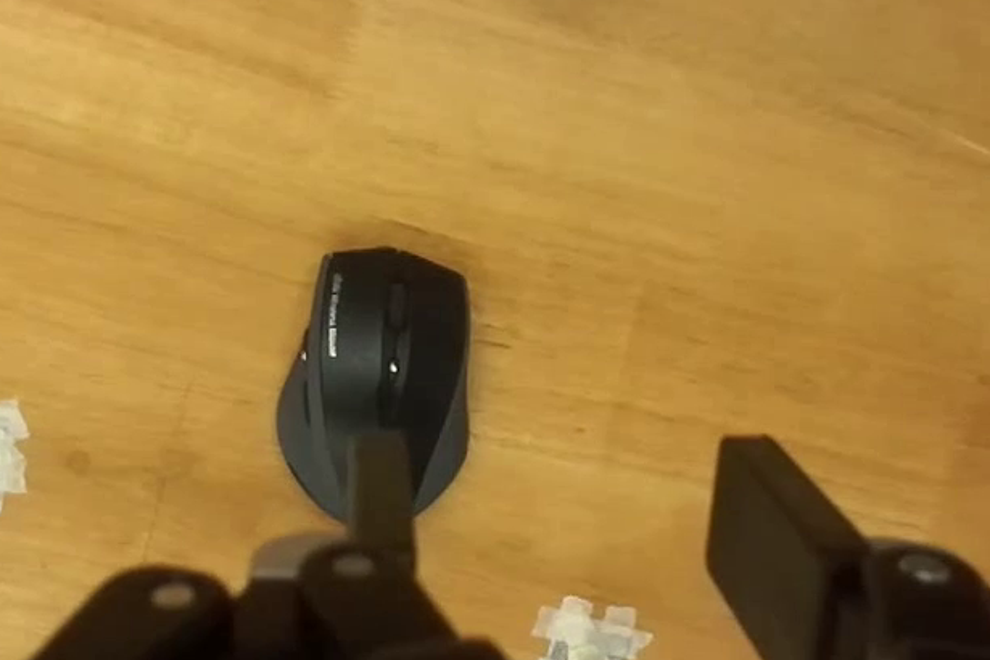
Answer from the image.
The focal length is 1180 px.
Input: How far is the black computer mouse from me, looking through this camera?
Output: 41.3 cm.
